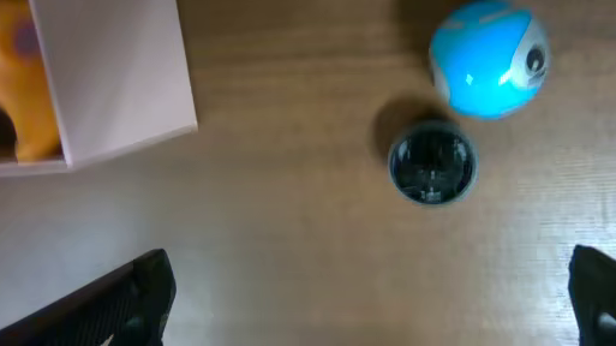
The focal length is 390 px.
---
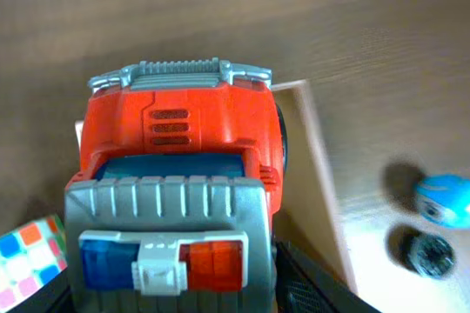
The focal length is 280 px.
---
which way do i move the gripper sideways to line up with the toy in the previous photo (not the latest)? left
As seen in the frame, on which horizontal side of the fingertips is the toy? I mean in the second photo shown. right
